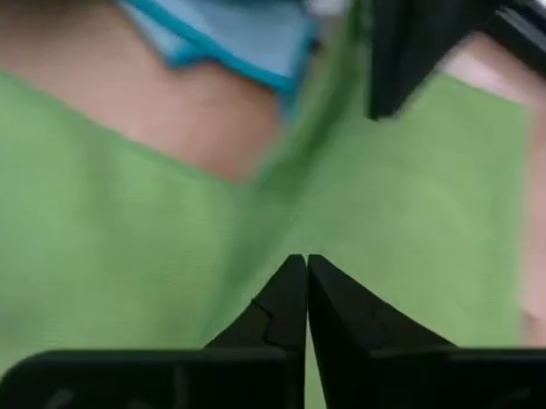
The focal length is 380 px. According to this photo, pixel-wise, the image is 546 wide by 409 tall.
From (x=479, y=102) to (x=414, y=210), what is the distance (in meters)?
0.138

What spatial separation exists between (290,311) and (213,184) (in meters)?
0.117

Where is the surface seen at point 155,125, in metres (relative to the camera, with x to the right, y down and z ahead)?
(-0.057, -0.038, 0.183)

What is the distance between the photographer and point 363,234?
20.9cm

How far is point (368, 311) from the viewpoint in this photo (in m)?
0.070

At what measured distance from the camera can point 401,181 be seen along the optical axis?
23.5cm

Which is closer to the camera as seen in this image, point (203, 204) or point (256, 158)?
point (203, 204)

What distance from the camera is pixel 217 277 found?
0.539 feet

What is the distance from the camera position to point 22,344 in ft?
0.408

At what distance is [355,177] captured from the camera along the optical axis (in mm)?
220

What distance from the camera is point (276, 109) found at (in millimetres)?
216

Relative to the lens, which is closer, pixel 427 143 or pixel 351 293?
pixel 351 293

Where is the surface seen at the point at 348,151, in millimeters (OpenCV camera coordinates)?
(45, -32, 225)

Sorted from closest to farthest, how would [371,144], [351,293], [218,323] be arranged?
[351,293]
[218,323]
[371,144]

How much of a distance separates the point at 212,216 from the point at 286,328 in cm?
11.4

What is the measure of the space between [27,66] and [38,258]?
9.2cm

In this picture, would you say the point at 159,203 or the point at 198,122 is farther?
the point at 198,122

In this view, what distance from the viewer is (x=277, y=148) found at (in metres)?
0.206

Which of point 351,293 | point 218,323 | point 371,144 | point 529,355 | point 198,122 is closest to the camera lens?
point 529,355

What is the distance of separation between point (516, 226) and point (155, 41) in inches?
10.57

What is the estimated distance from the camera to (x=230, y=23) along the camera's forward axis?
8.20 inches

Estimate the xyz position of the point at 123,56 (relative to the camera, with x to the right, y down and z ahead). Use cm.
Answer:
(-7.5, -7.5, 18.9)

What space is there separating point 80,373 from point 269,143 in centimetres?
17.9
